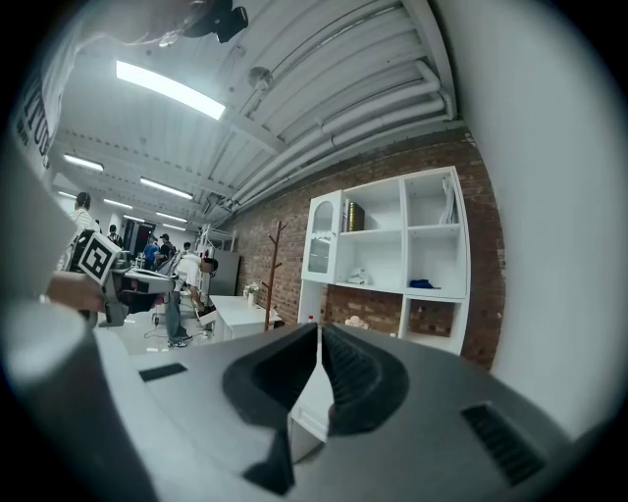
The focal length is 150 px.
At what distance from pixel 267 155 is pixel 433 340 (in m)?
2.740

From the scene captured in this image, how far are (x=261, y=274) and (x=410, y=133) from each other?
2.461m

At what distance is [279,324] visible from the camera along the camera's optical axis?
1.603 metres

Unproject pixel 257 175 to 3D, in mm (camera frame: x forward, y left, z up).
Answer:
(1868, 846, 1039)

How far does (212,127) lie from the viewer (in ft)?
4.583

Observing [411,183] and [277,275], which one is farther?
[277,275]

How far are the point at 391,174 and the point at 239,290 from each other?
2.892 m

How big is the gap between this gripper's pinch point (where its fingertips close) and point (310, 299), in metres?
1.080

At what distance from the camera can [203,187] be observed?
8.537 ft

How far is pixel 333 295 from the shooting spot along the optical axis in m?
1.252

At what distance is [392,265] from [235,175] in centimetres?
306.7

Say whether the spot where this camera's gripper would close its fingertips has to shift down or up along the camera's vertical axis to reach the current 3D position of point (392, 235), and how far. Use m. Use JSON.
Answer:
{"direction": "up", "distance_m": 0.136}

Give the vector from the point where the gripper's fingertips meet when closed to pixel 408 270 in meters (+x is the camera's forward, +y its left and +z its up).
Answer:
(0.576, -0.468, -0.049)

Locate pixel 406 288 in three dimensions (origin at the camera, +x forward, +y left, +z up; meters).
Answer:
(0.629, -0.419, -0.183)

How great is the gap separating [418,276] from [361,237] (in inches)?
16.91

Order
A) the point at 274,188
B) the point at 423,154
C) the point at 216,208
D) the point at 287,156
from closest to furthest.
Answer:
the point at 423,154, the point at 287,156, the point at 274,188, the point at 216,208

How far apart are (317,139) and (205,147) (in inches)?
76.69

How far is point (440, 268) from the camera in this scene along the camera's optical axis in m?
0.715

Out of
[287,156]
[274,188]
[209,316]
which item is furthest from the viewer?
[274,188]

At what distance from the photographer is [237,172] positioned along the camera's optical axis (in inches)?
94.78

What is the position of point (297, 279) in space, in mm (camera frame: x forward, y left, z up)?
(1577, 218, -325)

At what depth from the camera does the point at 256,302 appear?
2059mm

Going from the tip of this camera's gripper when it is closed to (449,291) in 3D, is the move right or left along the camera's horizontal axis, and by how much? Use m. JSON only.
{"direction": "right", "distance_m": 0.584}

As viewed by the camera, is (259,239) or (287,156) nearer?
(287,156)

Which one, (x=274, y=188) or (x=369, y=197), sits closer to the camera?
(x=369, y=197)

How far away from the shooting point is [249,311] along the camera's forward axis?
5.450 feet

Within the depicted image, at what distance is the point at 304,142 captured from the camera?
125.8 cm
